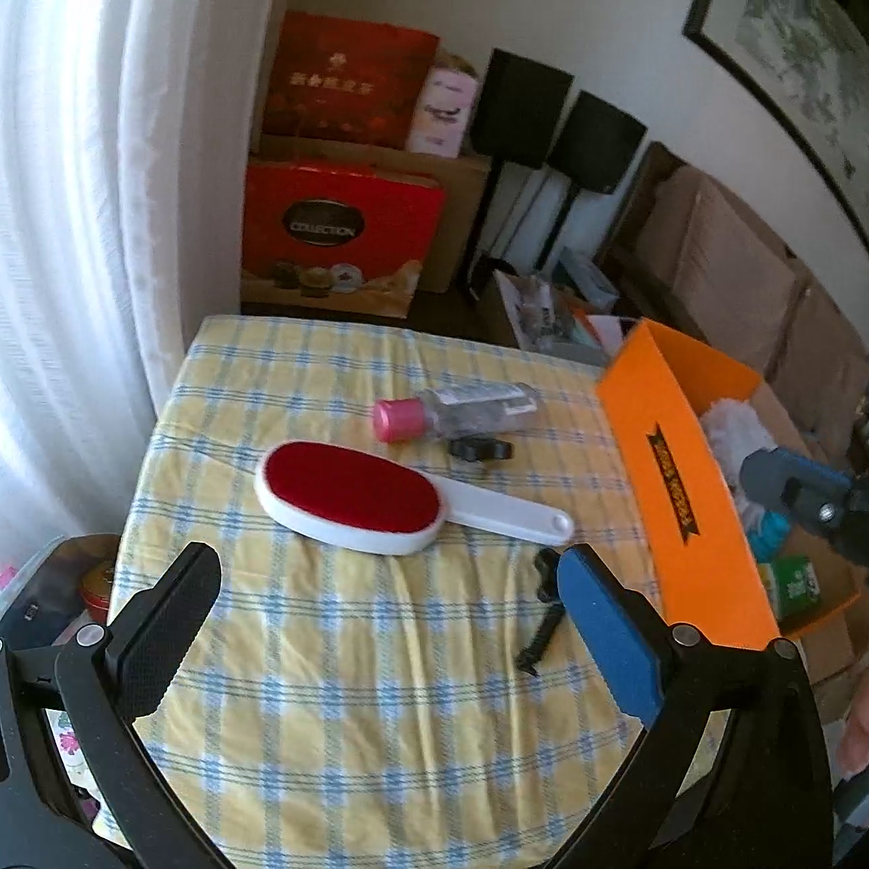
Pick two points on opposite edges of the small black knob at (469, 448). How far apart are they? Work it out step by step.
True size ≈ 4.5 cm
Edge pixels: (446, 447), (513, 451)
Size in pixels = √((513 - 446)² + (451 - 447)²) = 67 px
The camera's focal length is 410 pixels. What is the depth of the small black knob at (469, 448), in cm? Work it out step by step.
Depth = focal length × true size / size in pixels = 410 × 4.5 / 67 = 27.5 cm
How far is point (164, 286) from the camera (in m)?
0.264
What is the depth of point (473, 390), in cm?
27.9
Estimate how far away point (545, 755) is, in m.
0.161
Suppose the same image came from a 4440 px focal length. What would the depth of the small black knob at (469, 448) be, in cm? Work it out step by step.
Depth = focal length × true size / size in pixels = 4440 × 4.5 / 67 = 298.2 cm
